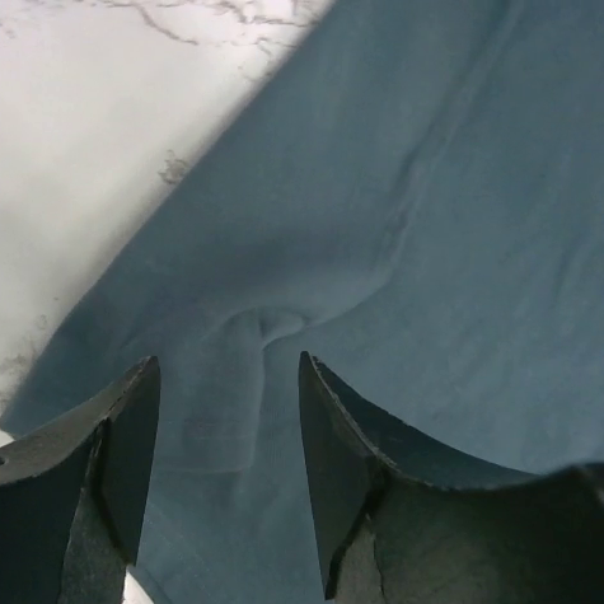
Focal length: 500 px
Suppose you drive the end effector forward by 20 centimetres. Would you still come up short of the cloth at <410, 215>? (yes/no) no
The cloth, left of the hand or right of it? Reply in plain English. Right, that's it.
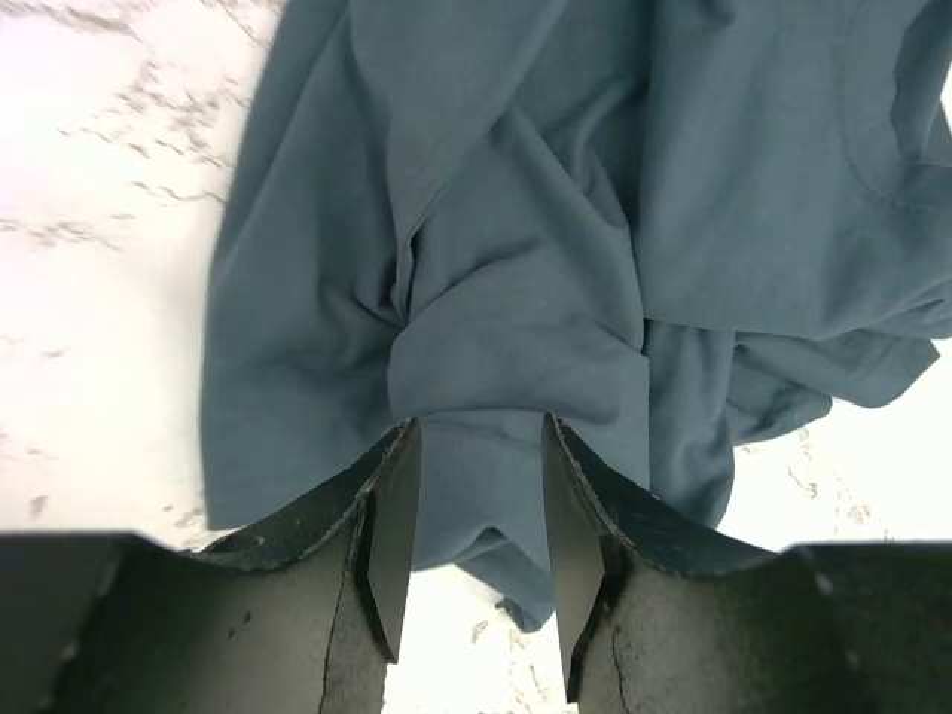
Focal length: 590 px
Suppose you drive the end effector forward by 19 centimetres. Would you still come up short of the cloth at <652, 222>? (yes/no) no
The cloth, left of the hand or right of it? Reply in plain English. Right, that's it.
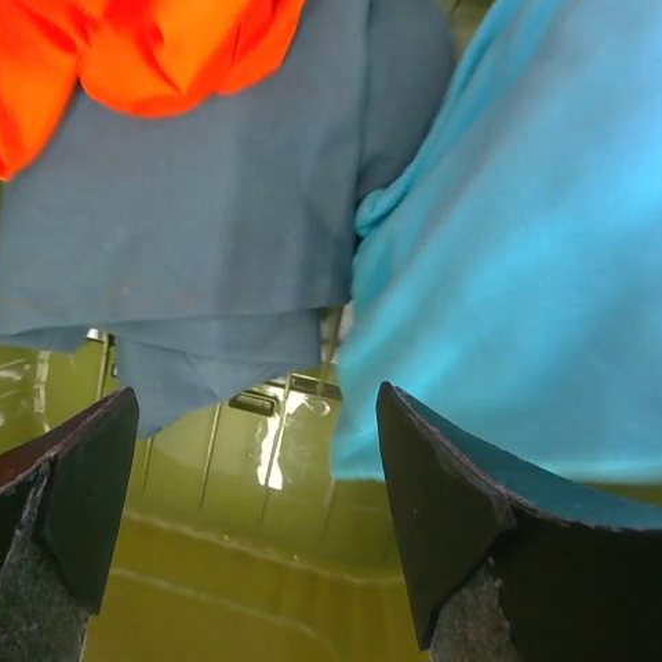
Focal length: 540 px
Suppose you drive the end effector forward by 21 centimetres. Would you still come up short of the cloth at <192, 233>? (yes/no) no
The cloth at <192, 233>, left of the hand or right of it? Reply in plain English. Left, that's it.
